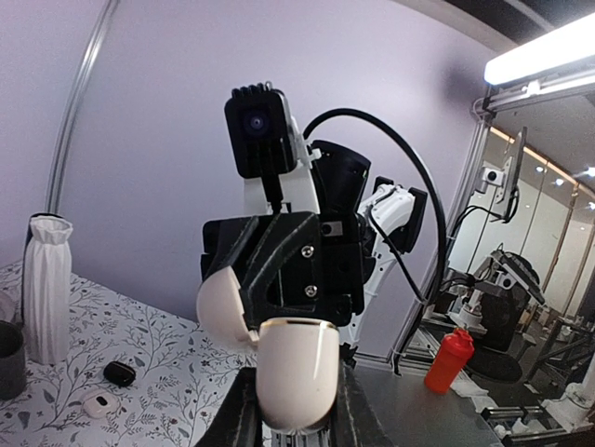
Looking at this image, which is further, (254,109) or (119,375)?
(119,375)

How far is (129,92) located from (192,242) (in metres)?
0.413

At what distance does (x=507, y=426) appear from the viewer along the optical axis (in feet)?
1.825

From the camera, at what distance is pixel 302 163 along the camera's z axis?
20.2cm

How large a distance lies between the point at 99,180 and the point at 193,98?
1.068 ft

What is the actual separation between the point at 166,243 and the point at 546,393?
3.464 metres

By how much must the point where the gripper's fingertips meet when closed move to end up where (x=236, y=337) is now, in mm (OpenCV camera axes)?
(-20, -11, 10)

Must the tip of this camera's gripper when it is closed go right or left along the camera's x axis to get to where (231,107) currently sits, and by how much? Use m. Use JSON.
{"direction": "left", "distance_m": 0.036}

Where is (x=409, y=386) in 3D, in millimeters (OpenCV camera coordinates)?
(292, 424, 691)

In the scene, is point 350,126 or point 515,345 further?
point 515,345

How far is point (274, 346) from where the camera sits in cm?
7.4

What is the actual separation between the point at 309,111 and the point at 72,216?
2.236 ft

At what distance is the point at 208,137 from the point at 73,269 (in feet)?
1.780

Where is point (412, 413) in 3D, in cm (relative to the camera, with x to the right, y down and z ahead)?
(26.3, 43.2, 58.4)

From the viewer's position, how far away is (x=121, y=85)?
2.216ft

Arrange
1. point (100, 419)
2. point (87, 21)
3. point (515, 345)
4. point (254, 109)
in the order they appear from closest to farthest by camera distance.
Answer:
point (254, 109) < point (100, 419) < point (87, 21) < point (515, 345)

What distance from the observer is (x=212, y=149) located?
2.317 feet

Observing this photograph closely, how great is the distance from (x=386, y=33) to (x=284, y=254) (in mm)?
743

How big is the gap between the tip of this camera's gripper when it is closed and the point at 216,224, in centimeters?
11.5

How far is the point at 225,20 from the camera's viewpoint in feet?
2.161

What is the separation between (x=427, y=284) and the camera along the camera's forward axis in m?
0.762

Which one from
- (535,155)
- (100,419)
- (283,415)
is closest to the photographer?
(283,415)

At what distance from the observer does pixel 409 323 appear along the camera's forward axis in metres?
0.778

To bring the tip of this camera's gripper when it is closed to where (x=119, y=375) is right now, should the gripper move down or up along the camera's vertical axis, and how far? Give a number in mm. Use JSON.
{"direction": "down", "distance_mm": 205}

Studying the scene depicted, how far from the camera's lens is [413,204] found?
0.483 m

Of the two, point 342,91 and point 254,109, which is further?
point 342,91

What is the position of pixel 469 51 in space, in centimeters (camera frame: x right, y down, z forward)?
(46.8, -44.5, 67.6)
